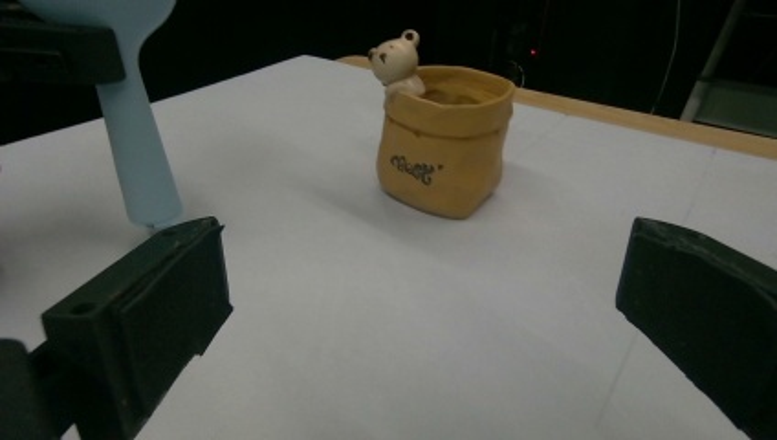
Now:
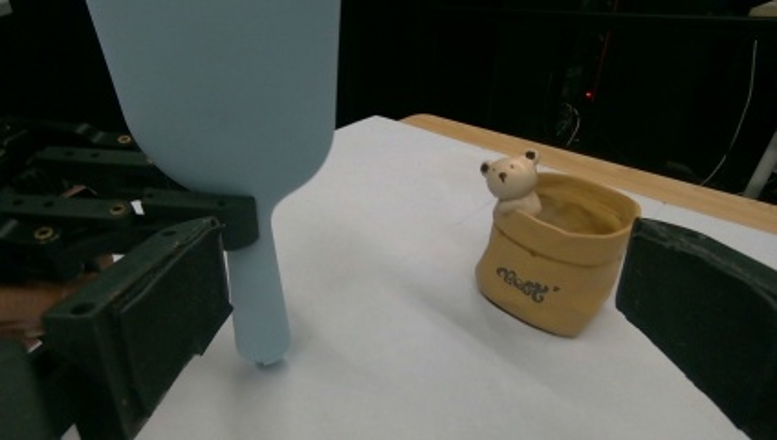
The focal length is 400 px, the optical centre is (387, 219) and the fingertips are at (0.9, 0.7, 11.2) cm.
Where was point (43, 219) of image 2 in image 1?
out of view
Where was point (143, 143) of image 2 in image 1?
out of view
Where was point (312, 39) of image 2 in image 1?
out of view
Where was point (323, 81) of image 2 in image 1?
out of view
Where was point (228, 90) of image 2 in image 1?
out of view
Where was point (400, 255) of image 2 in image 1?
[310, 165]
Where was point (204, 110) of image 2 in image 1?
out of view
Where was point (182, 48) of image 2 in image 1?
out of view
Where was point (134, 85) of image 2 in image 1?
out of view
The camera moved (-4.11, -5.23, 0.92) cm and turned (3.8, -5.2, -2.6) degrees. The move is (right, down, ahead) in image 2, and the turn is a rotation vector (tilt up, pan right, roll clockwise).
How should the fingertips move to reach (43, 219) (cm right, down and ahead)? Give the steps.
Same point in image 1: out of view, so can't triangulate
Estimated depth: about 13.5 cm
Right of the camera: about -11.8 cm
Down from the camera: about 0.0 cm
From the fingertips = (right, down, depth) - fingertips = (-11.8, 0.0, 13.5) - (0.9, 0.7, 11.2) = (-12.7, -0.7, 2.3) cm
Would closing now pinch that exact spot? no
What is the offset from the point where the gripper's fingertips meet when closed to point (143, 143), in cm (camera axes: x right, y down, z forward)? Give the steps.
Same point in image 1: out of view, so can't triangulate
Estimated depth: about 14.0 cm
Right of the camera = (x - centre x) * depth / focal length = (143 - 387) * 14.0 / 400 = -8.5 cm
Down from the camera = (y - centre y) * depth / focal length = (143 - 219) * 14.0 / 400 = -2.7 cm
From the fingertips = (right, down, depth) - fingertips = (-8.5, -2.7, 14.0) - (0.9, 0.7, 11.2) = (-9.4, -3.4, 2.8) cm
Would closing now pinch that exact spot? no
